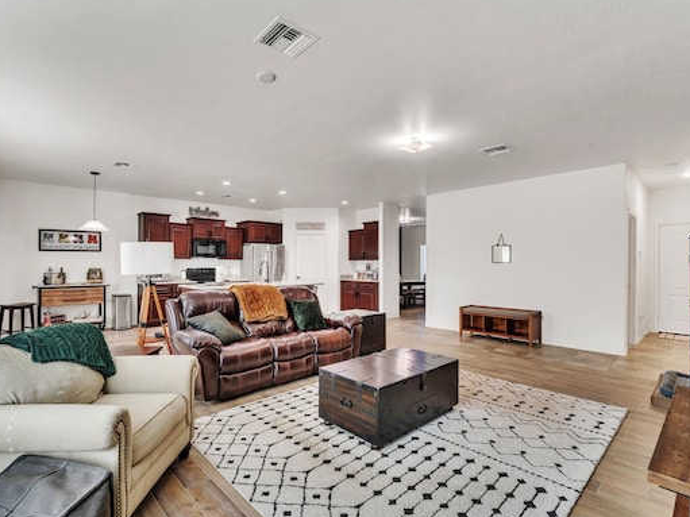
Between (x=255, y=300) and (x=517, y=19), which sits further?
(x=255, y=300)

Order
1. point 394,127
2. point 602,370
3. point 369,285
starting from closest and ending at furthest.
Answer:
point 394,127 → point 602,370 → point 369,285

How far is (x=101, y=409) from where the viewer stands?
1.53 meters

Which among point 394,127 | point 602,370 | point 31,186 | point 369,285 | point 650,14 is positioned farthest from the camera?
point 369,285

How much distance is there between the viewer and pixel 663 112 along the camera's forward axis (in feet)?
11.1

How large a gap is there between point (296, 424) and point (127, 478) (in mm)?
1407

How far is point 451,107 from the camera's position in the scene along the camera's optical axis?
3.26 metres

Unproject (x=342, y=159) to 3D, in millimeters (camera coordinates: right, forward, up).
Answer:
(-47, 4887, 1274)

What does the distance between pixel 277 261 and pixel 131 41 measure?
6.79m

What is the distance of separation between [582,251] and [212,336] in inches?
199

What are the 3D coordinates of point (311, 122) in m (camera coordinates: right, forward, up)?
(-0.33, 3.57, 1.29)

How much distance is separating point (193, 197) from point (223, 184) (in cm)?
170

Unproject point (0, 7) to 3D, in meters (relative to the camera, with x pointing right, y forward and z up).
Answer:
(-1.80, 1.91, 1.31)

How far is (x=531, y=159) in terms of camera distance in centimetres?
491

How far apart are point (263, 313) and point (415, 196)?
4.48m

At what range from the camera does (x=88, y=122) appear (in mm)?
3476

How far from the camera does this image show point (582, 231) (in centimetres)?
540

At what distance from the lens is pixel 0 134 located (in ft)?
12.5

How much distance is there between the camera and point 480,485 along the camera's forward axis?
211cm

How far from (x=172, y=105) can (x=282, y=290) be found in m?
2.41

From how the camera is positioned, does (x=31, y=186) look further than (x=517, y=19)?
Yes

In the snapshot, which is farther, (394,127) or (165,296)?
(165,296)

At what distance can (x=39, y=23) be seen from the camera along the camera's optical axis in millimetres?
2040
